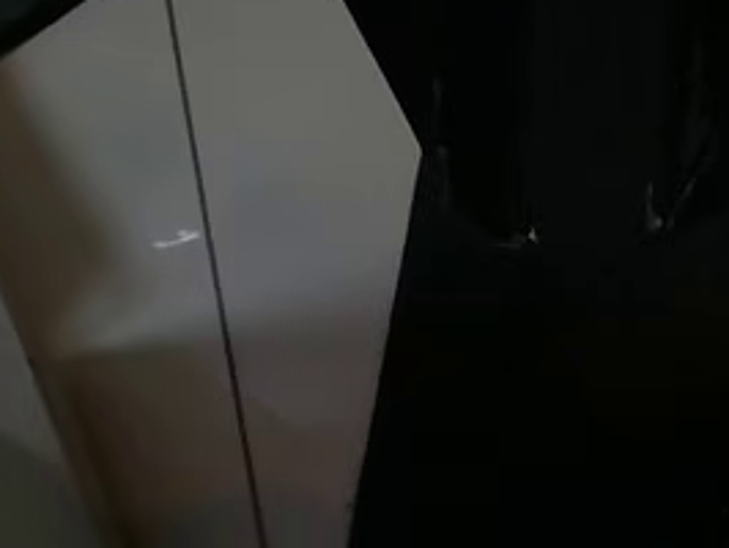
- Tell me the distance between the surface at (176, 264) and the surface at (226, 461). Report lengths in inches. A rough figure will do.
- roughly 5 inches
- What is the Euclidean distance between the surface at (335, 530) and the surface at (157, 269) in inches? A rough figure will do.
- roughly 7 inches
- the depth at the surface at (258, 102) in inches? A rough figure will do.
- roughly 25 inches
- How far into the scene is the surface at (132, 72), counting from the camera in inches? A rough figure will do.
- roughly 25 inches
